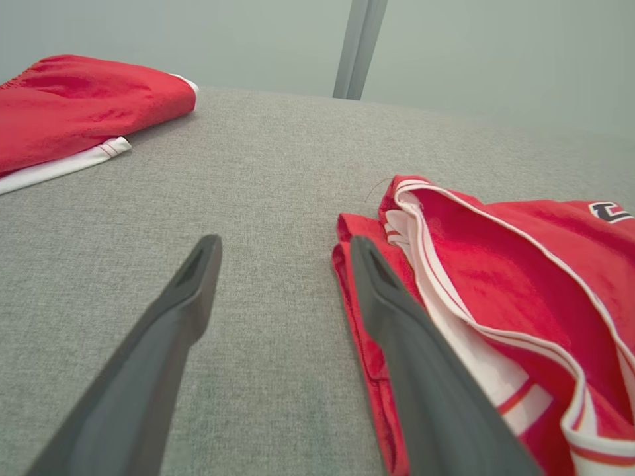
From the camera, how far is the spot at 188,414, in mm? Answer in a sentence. Along the camera's viewing axis, the spot at 188,414 is 128 mm out.
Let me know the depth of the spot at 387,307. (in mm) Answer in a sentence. The spot at 387,307 sits 85 mm from the camera.
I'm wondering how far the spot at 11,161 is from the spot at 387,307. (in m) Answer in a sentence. The spot at 387,307 and the spot at 11,161 are 0.238 m apart.
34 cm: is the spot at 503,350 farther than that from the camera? Nope.
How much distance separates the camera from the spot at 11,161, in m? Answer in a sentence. From the lens, the spot at 11,161 is about 0.176 m away.
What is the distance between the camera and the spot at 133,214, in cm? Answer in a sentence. The spot at 133,214 sits 18.7 cm from the camera.
